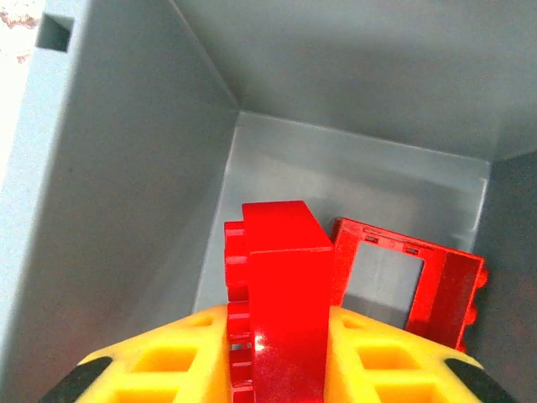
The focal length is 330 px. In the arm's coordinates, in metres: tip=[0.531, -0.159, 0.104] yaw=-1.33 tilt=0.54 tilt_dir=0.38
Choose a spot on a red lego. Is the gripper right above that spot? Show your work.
Red lego: pixel (278, 253)
Where the gripper would land: (277, 325)
Offset right in the image ≈ 0.002 m
Offset up in the image ≈ 0.022 m
Image right, in the arm's axes = (cos(yaw), sin(yaw)) = (cos(-1.33), sin(-1.33)) = (0.238, -0.971)
Image up, in the arm's axes = (-sin(yaw), cos(yaw)) = (0.971, 0.238)
Move = offset right × image right + offset up × image up = 0.002 × (0.238, -0.971) + 0.022 × (0.971, 0.238) = (0.022, 0.003) m
Target = tip + move = (0.531, -0.159) + (0.022, 0.003) = (0.553, -0.156) m
Distance to move = √(0.022² + 0.003²) = 0.022 m
Lined up (within 0.02 m)? 0.022 ≥ 0.02, so no
